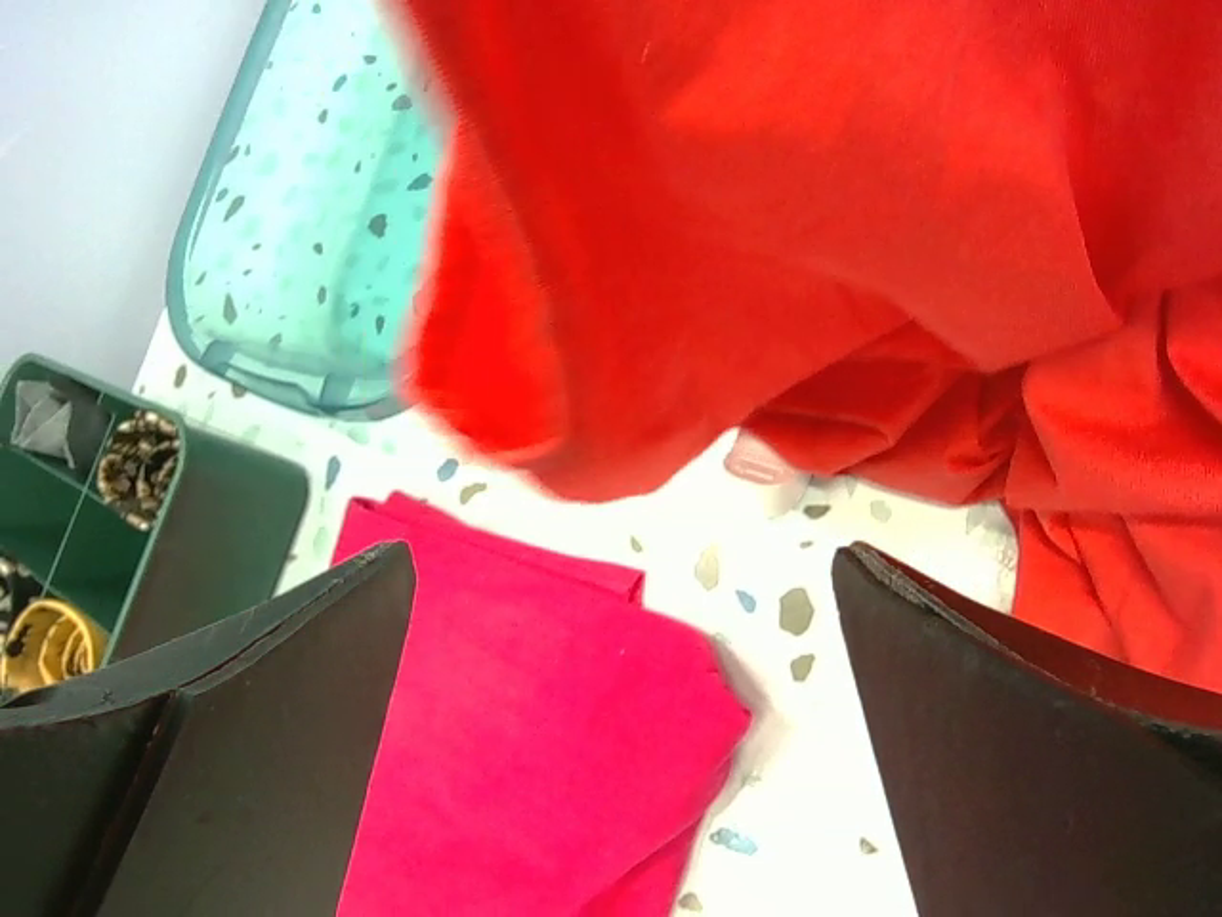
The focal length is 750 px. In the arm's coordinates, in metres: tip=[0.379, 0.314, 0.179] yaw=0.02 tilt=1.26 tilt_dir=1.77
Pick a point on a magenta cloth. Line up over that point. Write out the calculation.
Magenta cloth: at (566, 725)
Where the gripper would land: (833, 640)
Gap right in the image ≈ -0.111 m
Gap up in the image ≈ -0.030 m
Image right, in the arm's axes = (cos(yaw), sin(yaw)) = (cos(0.02), sin(0.02)) = (1.000, 0.020)
Image up, in the arm's axes = (-sin(yaw), cos(yaw)) = (-0.020, 1.000)
Move = gap right × image right + gap up × image up = -0.111 × (1.000, 0.020) + (-0.030) × (-0.020, 1.000) = (-0.110, -0.032) m
Goal = tip + move = (0.379, 0.314) + (-0.110, -0.032) = (0.269, 0.282) m
Length of the move = √((-0.110)² + (-0.032)²) = 0.115 m
Lined up before moving (within 0.02 m)? 0.115 ≥ 0.02, so no
